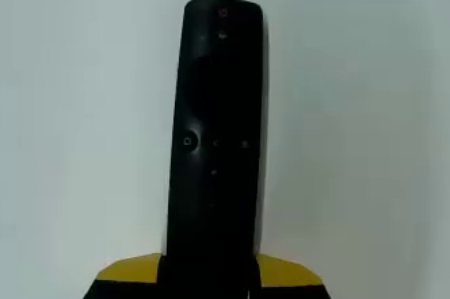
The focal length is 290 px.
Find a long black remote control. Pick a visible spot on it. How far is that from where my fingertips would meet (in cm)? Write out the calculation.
Where the fingertips would meet: at (203, 223), depth ~ 12.4 cm
Long black remote control: at (205, 273), depth ~ 10.2 cm
Ahead = object depth - fingertip depth = 10.2 - 12.4 = -2.2 cm
Right of the fingertips ~ 0.1 cm
Down from the fingertips ~ 1.4 cm
Total distance = sqrt(ahead**2 + right**2 + down**2) = sqrt((-2.2)**2 + 0.1**2 + 1.4**2) = 2.6 cm
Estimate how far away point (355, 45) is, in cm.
14.3
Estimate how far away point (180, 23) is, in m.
0.15
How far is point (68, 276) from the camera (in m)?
0.13
